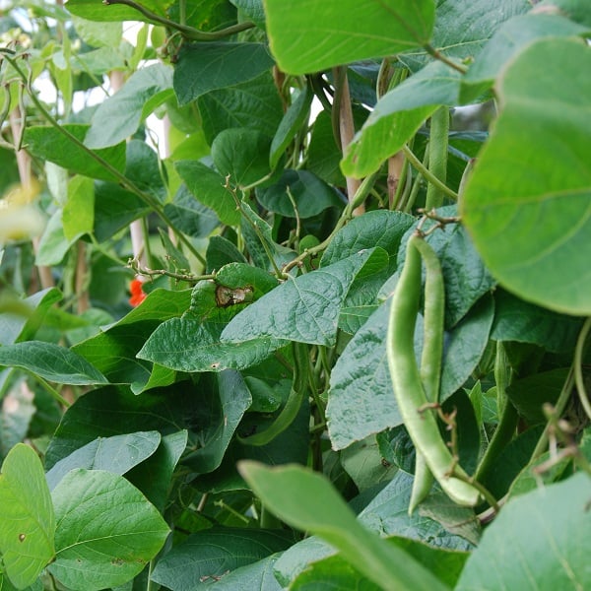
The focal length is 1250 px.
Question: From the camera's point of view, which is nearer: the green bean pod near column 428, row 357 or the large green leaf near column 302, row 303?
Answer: green bean pod

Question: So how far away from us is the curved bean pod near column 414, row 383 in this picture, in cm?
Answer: 82.2

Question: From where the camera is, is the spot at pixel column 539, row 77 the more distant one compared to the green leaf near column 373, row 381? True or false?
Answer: false

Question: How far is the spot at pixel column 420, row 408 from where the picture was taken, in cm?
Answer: 81.0

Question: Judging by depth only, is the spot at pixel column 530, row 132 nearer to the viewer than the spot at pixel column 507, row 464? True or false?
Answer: true

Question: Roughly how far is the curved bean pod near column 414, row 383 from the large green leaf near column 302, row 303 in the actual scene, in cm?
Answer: 20.1

